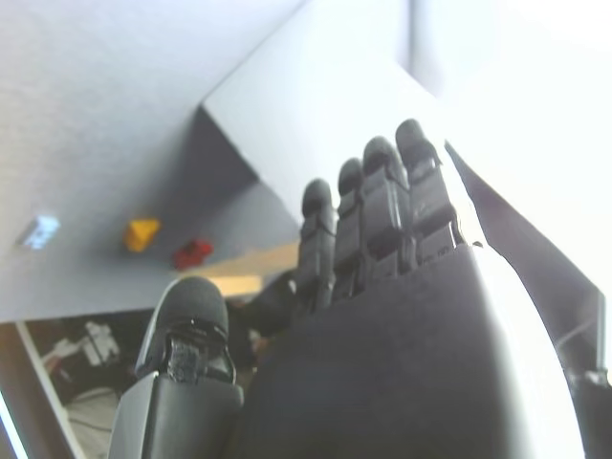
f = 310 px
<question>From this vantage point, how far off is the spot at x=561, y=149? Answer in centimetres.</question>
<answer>Around 40 centimetres</answer>
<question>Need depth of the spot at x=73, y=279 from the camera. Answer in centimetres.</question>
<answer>Around 38 centimetres</answer>
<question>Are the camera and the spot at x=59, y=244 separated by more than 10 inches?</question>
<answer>Yes</answer>
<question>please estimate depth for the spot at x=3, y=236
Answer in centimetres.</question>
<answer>Around 27 centimetres</answer>
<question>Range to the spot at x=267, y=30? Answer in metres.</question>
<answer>Around 0.28 metres</answer>
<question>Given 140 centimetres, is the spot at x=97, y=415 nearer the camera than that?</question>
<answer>Yes</answer>
